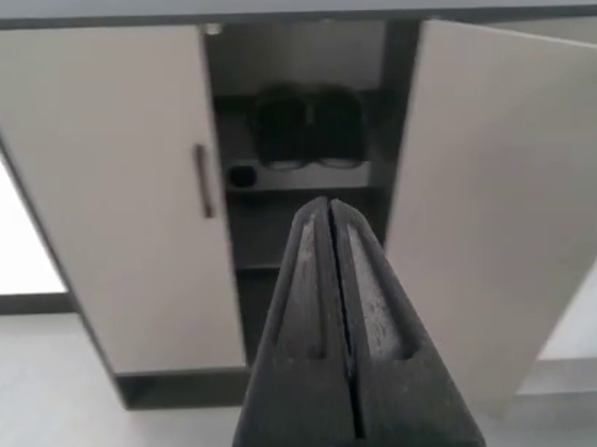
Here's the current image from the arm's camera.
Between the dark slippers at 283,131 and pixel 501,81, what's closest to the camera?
The nearer one is pixel 501,81.
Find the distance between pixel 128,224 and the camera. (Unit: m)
About 0.669 meters.
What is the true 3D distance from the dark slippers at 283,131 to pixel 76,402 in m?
approx 0.821 meters
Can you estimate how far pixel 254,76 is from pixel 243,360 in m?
Roughly 0.557 meters.
